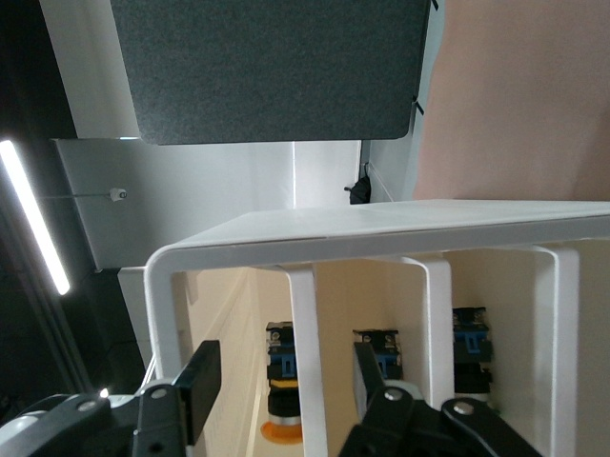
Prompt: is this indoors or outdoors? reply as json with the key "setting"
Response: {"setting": "indoors"}

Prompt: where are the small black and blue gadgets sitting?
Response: inside the white unit's compartments

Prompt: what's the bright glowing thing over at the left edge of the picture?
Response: a long tube light

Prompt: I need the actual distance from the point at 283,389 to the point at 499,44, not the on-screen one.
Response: 40.3 cm

